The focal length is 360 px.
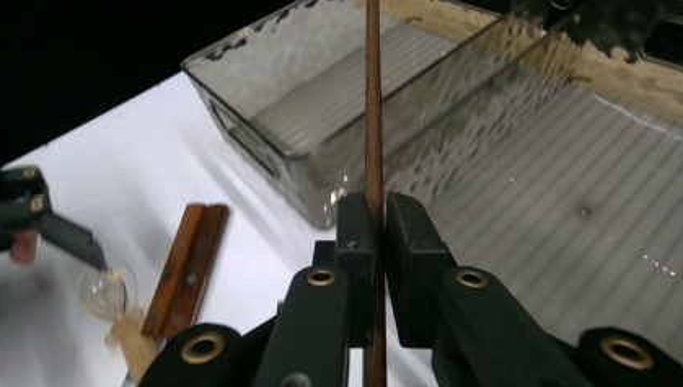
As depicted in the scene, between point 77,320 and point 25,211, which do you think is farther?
point 77,320

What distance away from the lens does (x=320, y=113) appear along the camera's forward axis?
0.322 m

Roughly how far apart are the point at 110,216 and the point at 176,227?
0.068 m

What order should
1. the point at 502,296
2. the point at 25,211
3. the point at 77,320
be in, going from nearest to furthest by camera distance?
the point at 502,296, the point at 25,211, the point at 77,320

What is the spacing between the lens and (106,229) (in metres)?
0.282

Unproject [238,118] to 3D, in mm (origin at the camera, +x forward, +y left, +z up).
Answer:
(218, 63, 46)

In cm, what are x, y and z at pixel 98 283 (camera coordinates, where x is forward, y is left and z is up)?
(23.8, 16.5, -6.1)

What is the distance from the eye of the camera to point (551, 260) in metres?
0.210

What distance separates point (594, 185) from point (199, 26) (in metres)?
0.593

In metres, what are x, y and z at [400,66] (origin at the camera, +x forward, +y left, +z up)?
(0.346, -0.057, 0.124)

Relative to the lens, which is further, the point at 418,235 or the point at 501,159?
the point at 501,159

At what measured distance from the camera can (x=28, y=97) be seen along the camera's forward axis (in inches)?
18.39

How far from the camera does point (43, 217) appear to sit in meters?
0.193

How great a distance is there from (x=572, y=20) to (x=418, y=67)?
0.134 metres

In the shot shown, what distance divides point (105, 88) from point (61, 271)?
368 mm

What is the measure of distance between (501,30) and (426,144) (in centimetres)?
12.1

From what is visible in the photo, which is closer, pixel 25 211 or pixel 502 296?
pixel 502 296

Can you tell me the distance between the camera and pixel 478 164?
0.262 meters

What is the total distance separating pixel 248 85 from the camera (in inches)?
12.40

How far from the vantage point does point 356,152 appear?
21.5 cm

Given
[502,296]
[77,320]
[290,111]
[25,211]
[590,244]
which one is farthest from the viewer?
[290,111]

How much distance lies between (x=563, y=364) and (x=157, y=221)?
29.0 centimetres

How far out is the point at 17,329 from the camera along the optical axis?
24.0 cm
